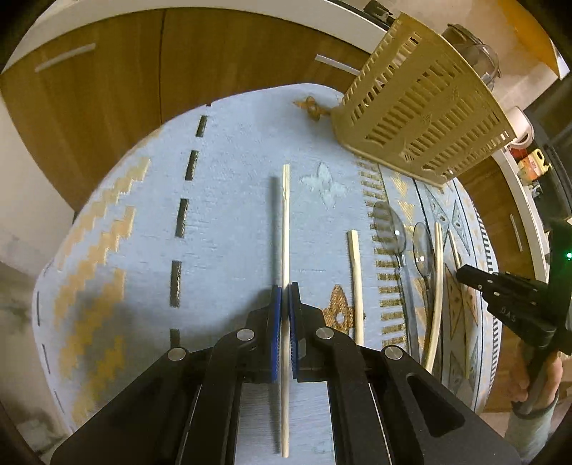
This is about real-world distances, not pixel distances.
(1) Q: distance between the point at column 299, row 117 and the point at column 305, row 160?
Solution: ~5.6 cm
(2) Depth of the point at column 267, row 180 from the viewer?
Solution: ~15.5 cm
(3) What is the depth value of the point at column 154, row 155?
Solution: ~13.2 cm
(4) Using depth, how far is the point at column 154, row 155 from the point at column 470, row 224?
Solution: ~41.0 cm
(5) I want to know how far the point at column 351, row 113 is from the point at column 444, row 259.
Solution: ~18.4 cm
(6) The point at column 351, row 113 is how far from the camera?
Solution: ~17.6 cm
(7) Please determine whether the point at column 305, row 160 is closer to the camera than the point at column 470, row 224.
Solution: yes
(8) Estimate depth: the point at column 444, row 259.
Solution: ~20.0 cm
